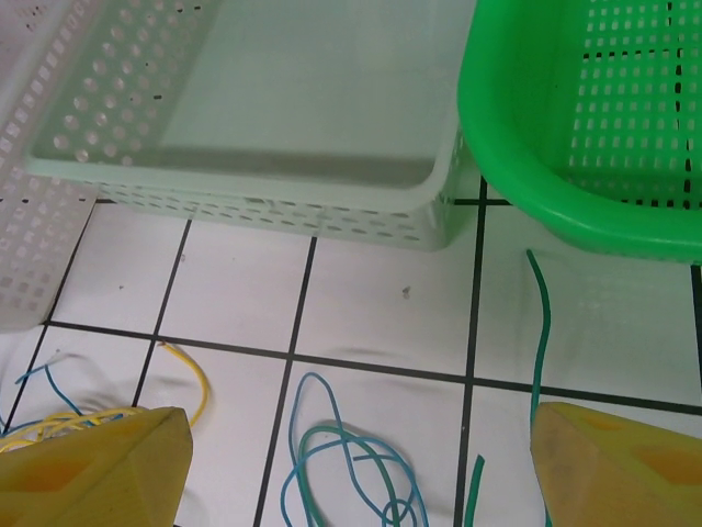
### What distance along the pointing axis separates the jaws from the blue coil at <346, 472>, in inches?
3.2 in along the approach axis.

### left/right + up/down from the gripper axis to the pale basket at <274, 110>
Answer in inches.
It's 2.3 in left and 1.4 in up.

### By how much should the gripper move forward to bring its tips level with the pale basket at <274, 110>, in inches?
Approx. 10.5 in.

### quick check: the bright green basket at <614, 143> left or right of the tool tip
Going by the photo, right.

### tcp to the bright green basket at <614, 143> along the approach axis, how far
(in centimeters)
Close to 17.1 cm.

